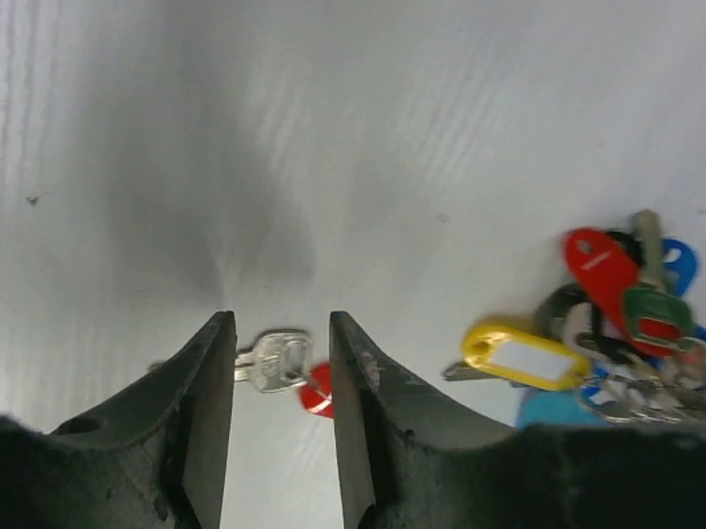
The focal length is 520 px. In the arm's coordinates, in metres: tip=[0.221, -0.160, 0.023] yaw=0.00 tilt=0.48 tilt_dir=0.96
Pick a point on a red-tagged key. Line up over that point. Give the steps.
Red-tagged key: pixel (601, 265)
Going straight down, the gripper lands at: (267, 298)
Error right in the image ~ 0.116 m
Error up in the image ~ -0.001 m
Image right, in the arm's axes = (cos(yaw), sin(yaw)) = (cos(0.00), sin(0.00)) = (1.000, 0.000)
Image up, in the arm's axes = (-sin(yaw), cos(yaw)) = (0.000, 1.000)
Move = error right * image right + error up * image up = 0.116 * (1.000, 0.000) + (-0.001) * (0.000, 1.000) = (0.116, -0.001) m
New position = tip + move = (0.221, -0.160) + (0.116, -0.001) = (0.337, -0.161) m
Length of the move = sqrt(0.116**2 + (-0.001)**2) = 0.116 m
Lined up before moving (within 0.02 m)? 0.116 >= 0.02, so no
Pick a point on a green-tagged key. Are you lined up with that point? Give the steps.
Green-tagged key: pixel (657, 316)
Going straight down, the gripper lands at: (267, 298)
Error right in the image ~ 0.124 m
Error up in the image ~ -0.012 m
Image right, in the arm's axes = (cos(yaw), sin(yaw)) = (cos(0.00), sin(0.00)) = (1.000, 0.000)
Image up, in the arm's axes = (-sin(yaw), cos(yaw)) = (0.000, 1.000)
Move = error right * image right + error up * image up = 0.124 * (1.000, 0.000) + (-0.012) * (0.000, 1.000) = (0.124, -0.012) m
New position = tip + move = (0.221, -0.160) + (0.124, -0.012) = (0.345, -0.172) m
Length of the move = sqrt(0.124**2 + (-0.012)**2) = 0.125 m
Lined up (within 0.02 m)? 0.125 >= 0.02, so no
